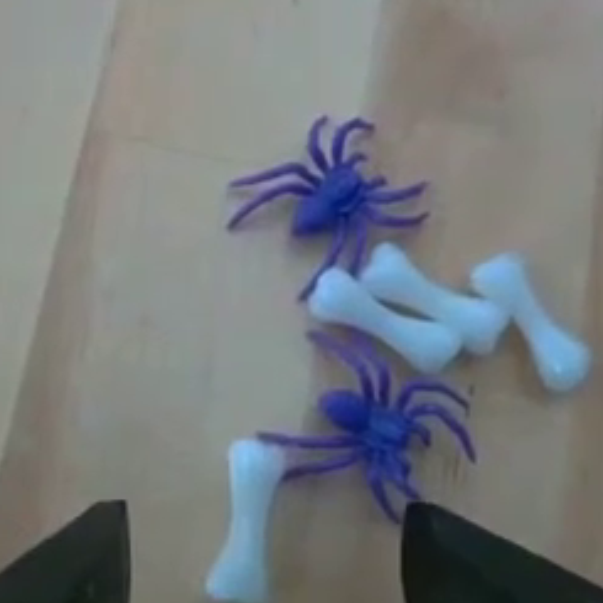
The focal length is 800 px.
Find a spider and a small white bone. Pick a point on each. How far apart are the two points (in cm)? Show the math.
Spider: at (377, 419), depth ≈ 12.8 cm
Small white bone: at (564, 358), depth ≈ 12.9 cm
Offset in the image plane ≈ 3.2 cm
Depth offset = 12.9 − 12.8 = 0.1 cm
Distance = √(offset in the image plane² + depth offset²) = √(3.2² + 0.1²) = 3.2 cm
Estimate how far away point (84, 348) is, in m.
0.129
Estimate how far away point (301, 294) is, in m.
0.133
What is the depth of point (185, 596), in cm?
12.3
